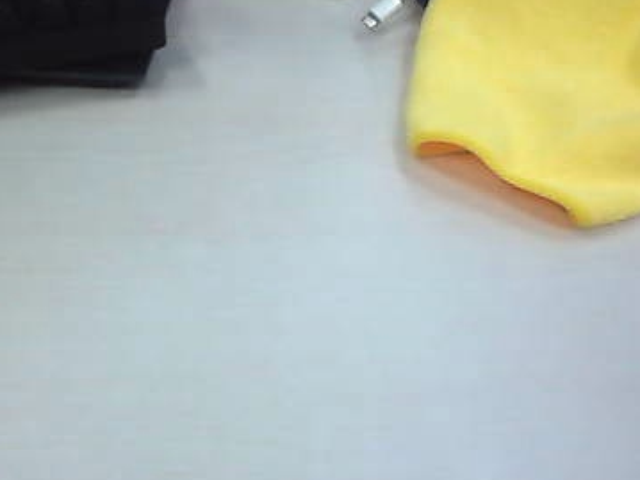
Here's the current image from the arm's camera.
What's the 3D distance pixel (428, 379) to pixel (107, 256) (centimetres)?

12.7 cm.

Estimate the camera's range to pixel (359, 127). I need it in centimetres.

39.7 cm.

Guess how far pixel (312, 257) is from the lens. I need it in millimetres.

319 mm.

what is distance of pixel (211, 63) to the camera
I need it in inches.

17.0 in.

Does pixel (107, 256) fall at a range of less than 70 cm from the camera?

Yep.

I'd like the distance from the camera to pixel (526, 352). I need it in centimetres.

29.5 cm.

